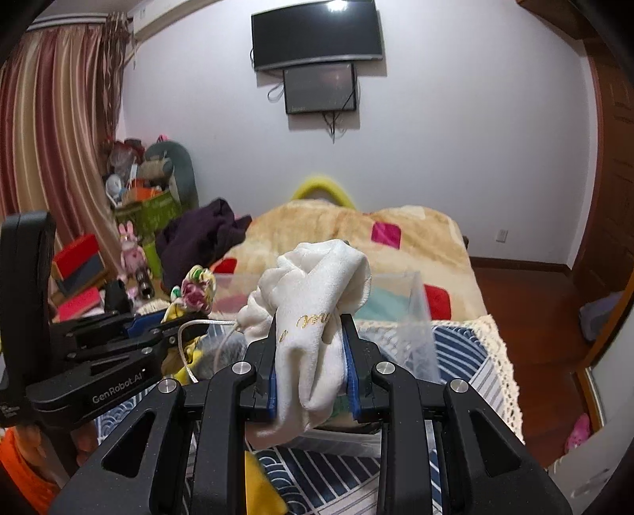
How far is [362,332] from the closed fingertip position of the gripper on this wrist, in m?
0.159

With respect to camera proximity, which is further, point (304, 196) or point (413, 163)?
point (304, 196)

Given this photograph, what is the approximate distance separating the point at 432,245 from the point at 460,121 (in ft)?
3.326

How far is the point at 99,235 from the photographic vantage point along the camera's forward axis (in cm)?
126.3

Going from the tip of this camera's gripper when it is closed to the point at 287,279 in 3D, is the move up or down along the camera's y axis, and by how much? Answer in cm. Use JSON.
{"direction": "up", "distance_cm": 2.8}

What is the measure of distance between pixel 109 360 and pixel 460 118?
1616mm

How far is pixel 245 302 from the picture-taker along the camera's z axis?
0.966 ft

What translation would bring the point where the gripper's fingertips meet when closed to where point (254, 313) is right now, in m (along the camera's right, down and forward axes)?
(-0.031, -0.009, 0.000)

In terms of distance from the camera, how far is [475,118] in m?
0.996

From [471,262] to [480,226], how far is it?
27.7cm

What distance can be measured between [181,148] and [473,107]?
1.906 metres

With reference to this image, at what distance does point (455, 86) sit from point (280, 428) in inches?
63.14

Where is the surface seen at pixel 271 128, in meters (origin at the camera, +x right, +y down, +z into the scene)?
(-0.235, -0.822, 1.325)

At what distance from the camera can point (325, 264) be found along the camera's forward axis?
4.44 inches

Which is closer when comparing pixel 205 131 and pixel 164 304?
pixel 164 304

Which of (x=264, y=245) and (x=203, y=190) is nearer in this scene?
(x=264, y=245)

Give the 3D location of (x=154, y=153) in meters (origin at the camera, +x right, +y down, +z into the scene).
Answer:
(-1.147, -0.811, 1.415)

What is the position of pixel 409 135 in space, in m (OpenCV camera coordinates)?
(0.569, -0.725, 1.175)

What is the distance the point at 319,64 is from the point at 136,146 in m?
1.462

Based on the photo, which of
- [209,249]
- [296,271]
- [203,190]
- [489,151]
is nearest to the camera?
[296,271]

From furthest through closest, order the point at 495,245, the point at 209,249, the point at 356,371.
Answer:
the point at 495,245, the point at 209,249, the point at 356,371

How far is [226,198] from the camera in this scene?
163.5cm

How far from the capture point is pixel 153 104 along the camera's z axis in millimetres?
1322

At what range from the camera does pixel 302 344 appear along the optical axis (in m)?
0.087

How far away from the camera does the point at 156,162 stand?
1391 millimetres

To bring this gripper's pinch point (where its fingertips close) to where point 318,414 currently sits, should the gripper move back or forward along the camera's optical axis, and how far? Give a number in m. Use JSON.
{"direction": "back", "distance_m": 0.047}

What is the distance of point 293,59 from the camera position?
3.301 ft
